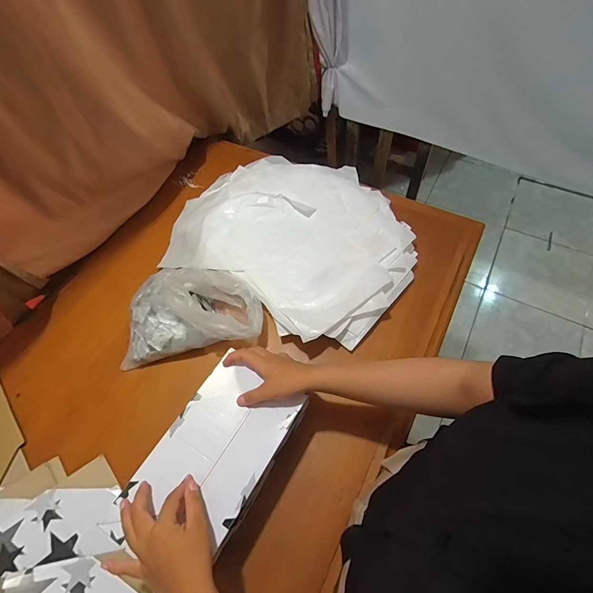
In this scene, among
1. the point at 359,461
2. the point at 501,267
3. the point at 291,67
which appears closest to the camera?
the point at 359,461

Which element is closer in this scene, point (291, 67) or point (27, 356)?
point (27, 356)

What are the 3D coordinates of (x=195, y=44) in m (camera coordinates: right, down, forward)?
(-0.231, -0.576, 0.767)

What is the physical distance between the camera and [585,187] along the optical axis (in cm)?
95.6

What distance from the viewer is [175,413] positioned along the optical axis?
0.607 meters

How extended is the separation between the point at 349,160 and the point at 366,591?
5.554 feet

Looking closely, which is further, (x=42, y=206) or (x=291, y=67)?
(x=291, y=67)

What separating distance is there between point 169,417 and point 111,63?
657 mm

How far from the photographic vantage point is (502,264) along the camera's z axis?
5.392 feet

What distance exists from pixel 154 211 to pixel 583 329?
174.6 centimetres

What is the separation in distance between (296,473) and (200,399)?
19.9 centimetres

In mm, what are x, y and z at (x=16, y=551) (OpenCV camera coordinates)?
(-399, 365, 479)

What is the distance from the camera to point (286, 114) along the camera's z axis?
1116mm

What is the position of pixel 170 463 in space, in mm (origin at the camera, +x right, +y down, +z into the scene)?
(-173, 229, 460)

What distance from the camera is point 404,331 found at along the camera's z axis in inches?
25.68

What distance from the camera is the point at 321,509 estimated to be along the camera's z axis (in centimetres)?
52.4

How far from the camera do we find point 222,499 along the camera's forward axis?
1.452 ft

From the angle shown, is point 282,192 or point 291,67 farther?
point 291,67

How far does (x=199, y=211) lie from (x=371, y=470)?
0.641 metres

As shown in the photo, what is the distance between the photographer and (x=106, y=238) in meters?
0.788

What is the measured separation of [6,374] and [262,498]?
547 mm

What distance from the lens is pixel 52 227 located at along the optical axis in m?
0.686

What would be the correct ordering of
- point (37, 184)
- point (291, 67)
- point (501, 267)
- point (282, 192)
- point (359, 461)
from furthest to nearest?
1. point (501, 267)
2. point (291, 67)
3. point (282, 192)
4. point (37, 184)
5. point (359, 461)
